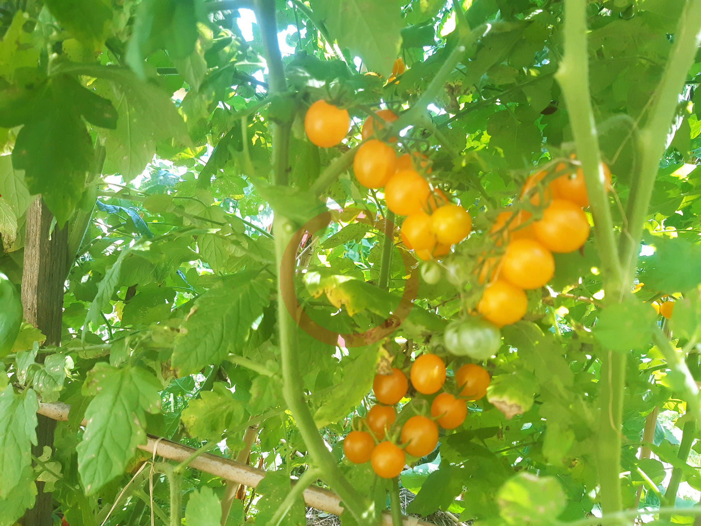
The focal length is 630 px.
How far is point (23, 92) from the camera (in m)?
0.407
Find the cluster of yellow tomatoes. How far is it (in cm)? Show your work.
Pixel: (395, 182)
Opposite edges: (315, 102), (455, 242)
Size in pixels = √((455 - 315)² + (242 - 102)²) = 198 px
Physical size ≈ 10.3 cm
Depth = focal length · physical size / size in pixels = 630 · 10.3 / 198 = 32.8 cm
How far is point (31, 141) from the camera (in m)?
0.413
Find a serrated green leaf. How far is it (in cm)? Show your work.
Pixel: (114, 420)
Opposite edges: (90, 494), (132, 368)
Size in pixels = √((132 - 90)² + (494 - 368)²) = 133 px
Physical size ≈ 8.7 cm
Depth = focal length · physical size / size in pixels = 630 · 8.7 / 133 = 41.2 cm
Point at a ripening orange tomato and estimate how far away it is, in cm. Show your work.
Pixel: (576, 185)
Opposite edges: (553, 190), (611, 179)
Size in pixels = √((611 - 553)² + (190 - 179)²) = 59 px
Physical size ≈ 2.8 cm
Depth = focal length · physical size / size in pixels = 630 · 2.8 / 59 = 29.9 cm
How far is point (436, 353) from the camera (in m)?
0.384
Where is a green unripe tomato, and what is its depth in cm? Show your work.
Pixel: (472, 338)
Opposite edges: (443, 335), (500, 341)
Size in pixels = √((500 - 443)² + (341 - 335)²) = 57 px
Physical size ≈ 2.8 cm
Depth = focal length · physical size / size in pixels = 630 · 2.8 / 57 = 30.9 cm
